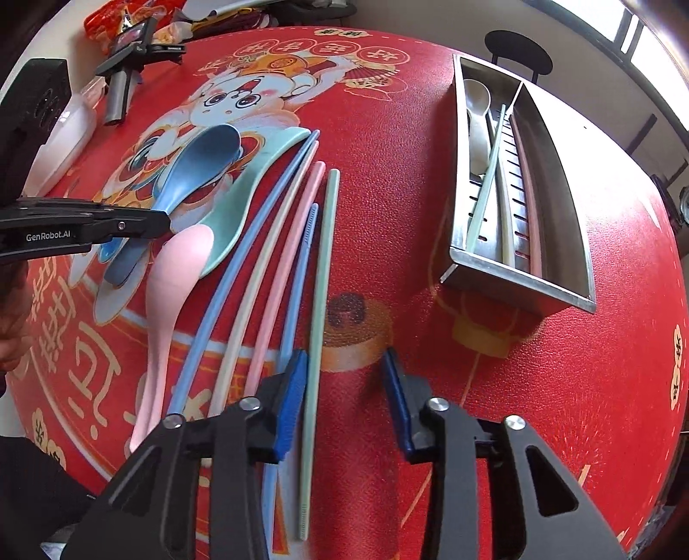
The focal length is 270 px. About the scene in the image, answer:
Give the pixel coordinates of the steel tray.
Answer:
(572, 206)

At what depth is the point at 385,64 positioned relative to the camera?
24.4cm

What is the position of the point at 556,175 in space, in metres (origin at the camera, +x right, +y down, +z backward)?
(0.164, -0.086, -0.140)

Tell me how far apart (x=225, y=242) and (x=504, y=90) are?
1.114 feet

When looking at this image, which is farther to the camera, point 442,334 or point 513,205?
point 513,205

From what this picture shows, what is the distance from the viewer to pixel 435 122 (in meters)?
0.197

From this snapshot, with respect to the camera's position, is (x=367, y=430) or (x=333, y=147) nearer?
(x=367, y=430)

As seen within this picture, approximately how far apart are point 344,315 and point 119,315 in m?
0.161

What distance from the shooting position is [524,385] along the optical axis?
0.121 metres

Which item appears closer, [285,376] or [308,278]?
[285,376]

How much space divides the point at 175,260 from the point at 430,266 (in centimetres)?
14.3

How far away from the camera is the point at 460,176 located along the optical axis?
120mm

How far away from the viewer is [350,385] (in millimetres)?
127

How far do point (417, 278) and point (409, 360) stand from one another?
0.150ft

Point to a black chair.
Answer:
(516,47)

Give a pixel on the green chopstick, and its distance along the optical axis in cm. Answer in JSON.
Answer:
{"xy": [321, 301], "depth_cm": 13.8}

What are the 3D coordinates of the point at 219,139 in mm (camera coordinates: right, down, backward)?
(-95, -114, -166)

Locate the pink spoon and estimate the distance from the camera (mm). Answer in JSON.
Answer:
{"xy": [172, 275], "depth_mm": 118}

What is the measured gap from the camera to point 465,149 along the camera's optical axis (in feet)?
0.420

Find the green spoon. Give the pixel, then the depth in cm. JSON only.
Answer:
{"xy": [258, 172], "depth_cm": 15.2}

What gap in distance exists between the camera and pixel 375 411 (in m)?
0.122

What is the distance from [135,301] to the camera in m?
0.143

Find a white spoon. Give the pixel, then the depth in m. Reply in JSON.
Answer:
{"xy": [476, 107], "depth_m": 0.193}
